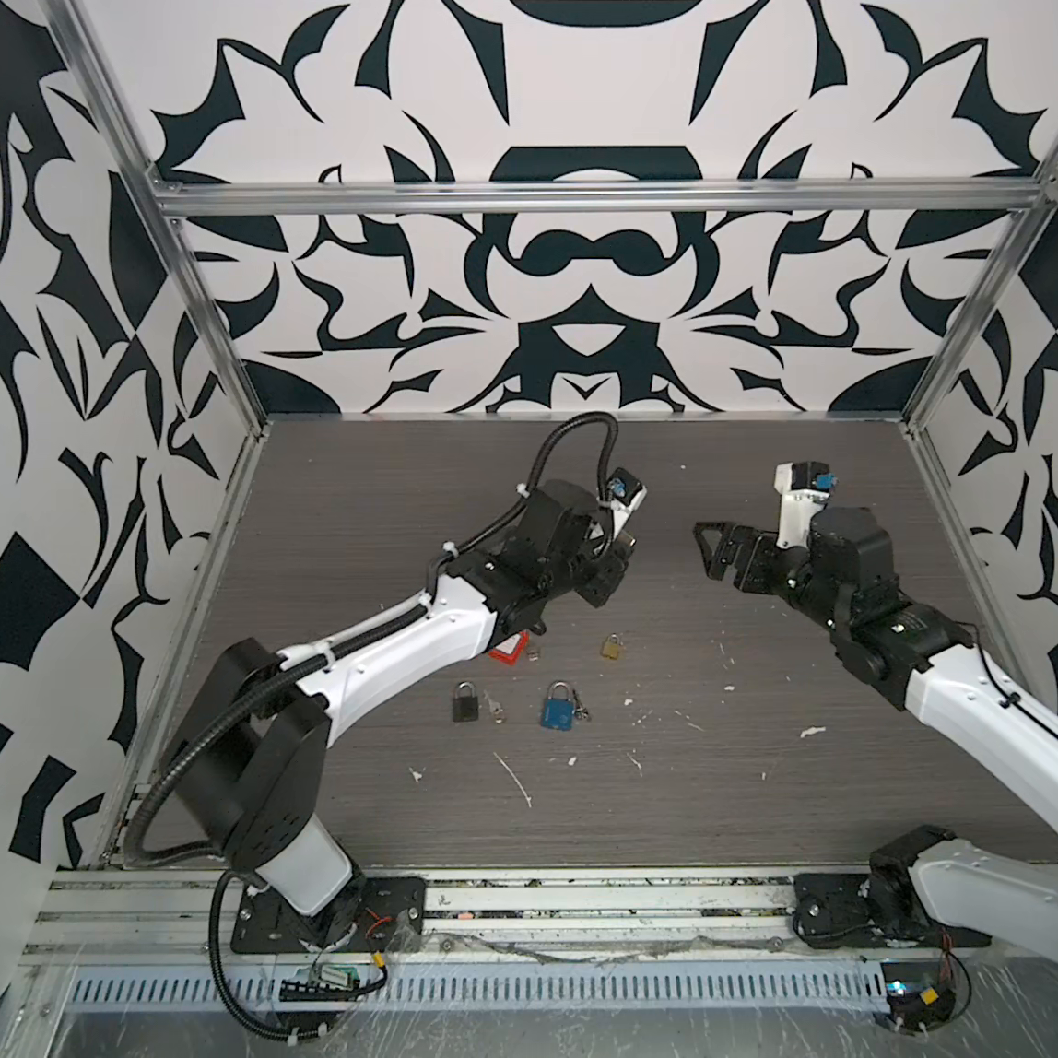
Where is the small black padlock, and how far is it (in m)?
(464, 705), 0.901 m
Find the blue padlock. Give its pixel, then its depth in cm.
(557, 714), 89.1 cm
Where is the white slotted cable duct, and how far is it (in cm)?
(794, 981), 72.1 cm
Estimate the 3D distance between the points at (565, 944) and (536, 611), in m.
0.386
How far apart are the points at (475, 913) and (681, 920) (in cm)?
22.6
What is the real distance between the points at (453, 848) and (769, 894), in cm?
35.6
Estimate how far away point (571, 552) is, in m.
0.674
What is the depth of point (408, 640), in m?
0.532
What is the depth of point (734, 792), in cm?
84.9
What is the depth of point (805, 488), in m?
0.709
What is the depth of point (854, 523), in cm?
61.6
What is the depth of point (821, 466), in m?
0.732
